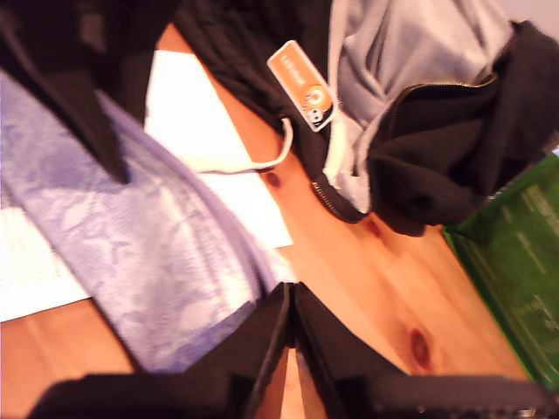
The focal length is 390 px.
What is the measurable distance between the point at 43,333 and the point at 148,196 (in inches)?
3.54

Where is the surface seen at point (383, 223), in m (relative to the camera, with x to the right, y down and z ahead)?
(0.093, 0.011, 0.373)

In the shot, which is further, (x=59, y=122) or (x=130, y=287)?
(x=130, y=287)

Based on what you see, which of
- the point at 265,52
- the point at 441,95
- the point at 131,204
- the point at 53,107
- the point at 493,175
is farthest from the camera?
the point at 265,52

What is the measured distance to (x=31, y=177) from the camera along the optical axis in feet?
0.65

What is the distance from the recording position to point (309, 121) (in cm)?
39.8

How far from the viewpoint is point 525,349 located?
0.35 m

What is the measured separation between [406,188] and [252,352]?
28.1cm

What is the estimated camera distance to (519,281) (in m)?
0.35

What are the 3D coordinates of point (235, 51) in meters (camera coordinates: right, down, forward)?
(-0.048, -0.154, 0.381)

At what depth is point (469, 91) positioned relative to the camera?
0.37 metres

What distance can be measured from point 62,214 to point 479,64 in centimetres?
37.7

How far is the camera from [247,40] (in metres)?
0.41

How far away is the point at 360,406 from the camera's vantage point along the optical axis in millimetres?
57

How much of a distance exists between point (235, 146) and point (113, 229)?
16.3cm

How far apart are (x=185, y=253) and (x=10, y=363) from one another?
3.99 inches

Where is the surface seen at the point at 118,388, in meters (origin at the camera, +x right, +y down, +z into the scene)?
(-0.023, 0.024, 0.055)

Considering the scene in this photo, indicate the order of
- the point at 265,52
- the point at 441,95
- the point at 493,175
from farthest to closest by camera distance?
the point at 265,52
the point at 441,95
the point at 493,175

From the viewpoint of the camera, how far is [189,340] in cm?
16.4

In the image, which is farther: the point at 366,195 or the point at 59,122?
the point at 366,195

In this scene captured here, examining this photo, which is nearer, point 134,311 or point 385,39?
point 134,311

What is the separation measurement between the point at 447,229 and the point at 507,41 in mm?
213

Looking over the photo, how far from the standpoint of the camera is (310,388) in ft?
0.32
